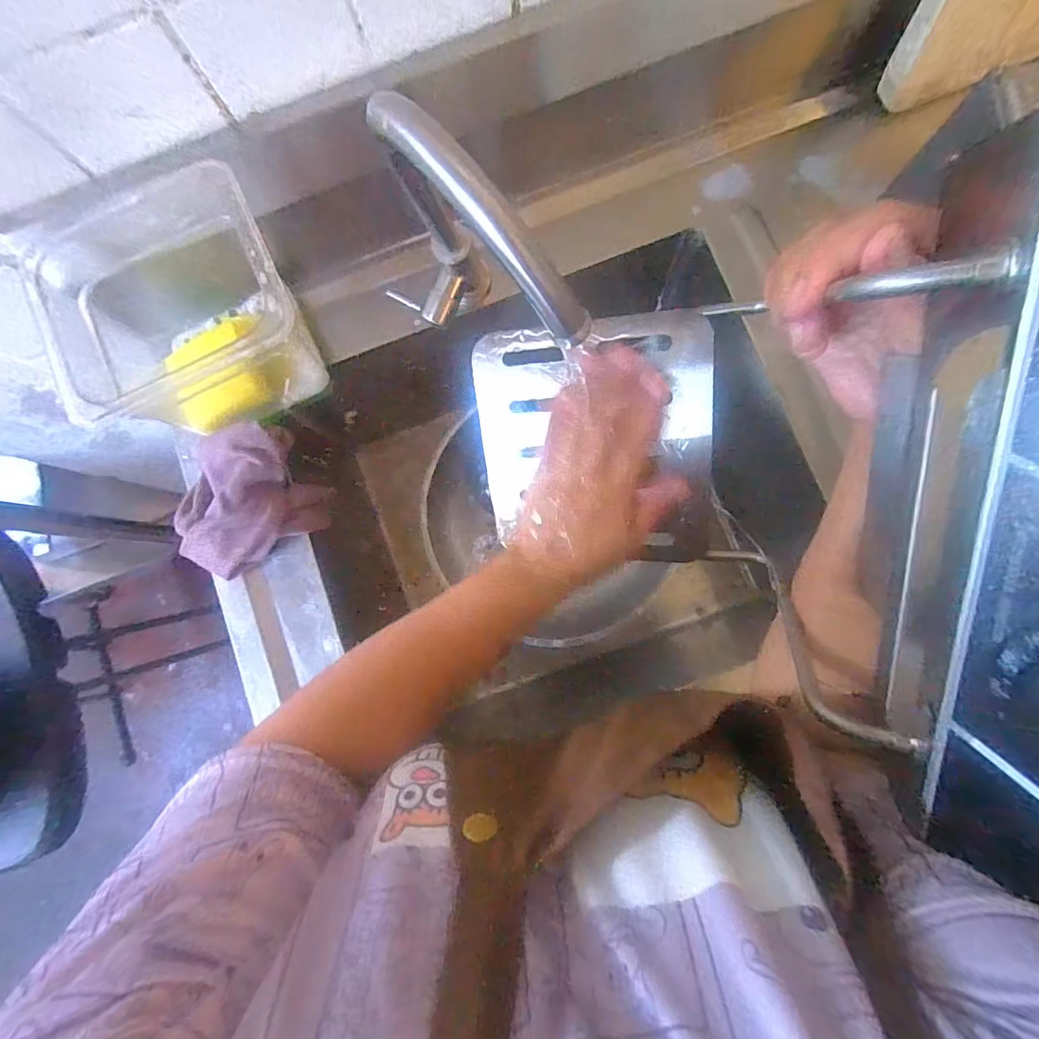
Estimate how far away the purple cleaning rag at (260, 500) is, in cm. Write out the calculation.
Opposite edges: (233, 424), (233, 579)
Actual size ≈ 14.2 cm
Apparent size = 579 − 424 = 155 px
Focal length ≈ 500 px
Depth = focal length × actual size ÷ apparent size = 500 × 14.2 ÷ 155 = 45.8 cm
